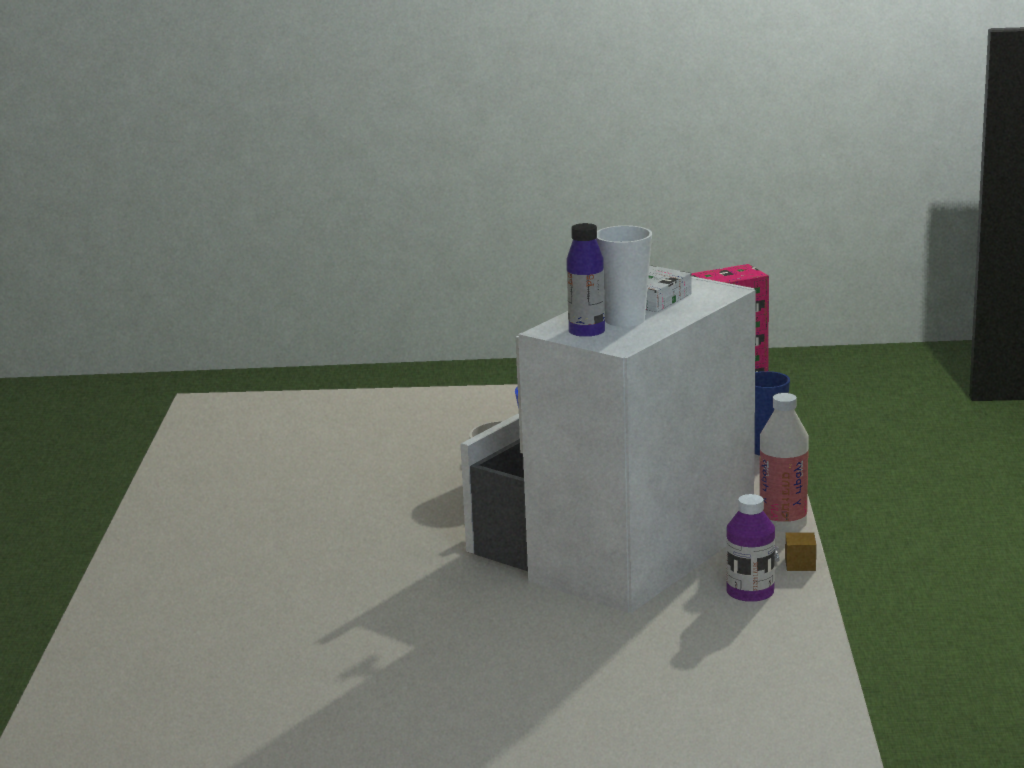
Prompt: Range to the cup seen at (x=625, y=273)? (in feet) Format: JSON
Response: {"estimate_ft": 7.4}

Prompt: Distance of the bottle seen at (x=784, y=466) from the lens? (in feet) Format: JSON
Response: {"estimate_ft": 8.1}

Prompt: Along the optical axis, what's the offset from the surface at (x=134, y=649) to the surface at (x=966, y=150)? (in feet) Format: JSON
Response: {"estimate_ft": 9.7}

